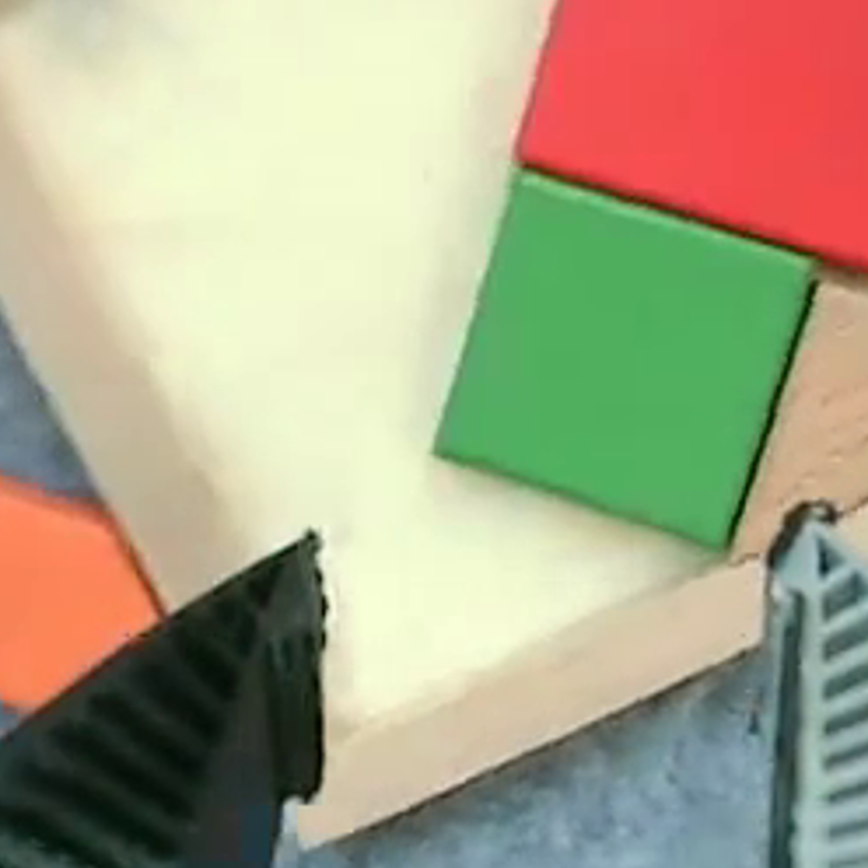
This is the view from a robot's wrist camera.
Someone sharing the camera's viewpoint is told to glance toward the green square. With 12 o'clock straight ahead, should they glance nearer 3 o'clock or 9 o'clock?
3 o'clock
In a right-to-left scan of the image, is the green square met before or after the midpoint?
Before
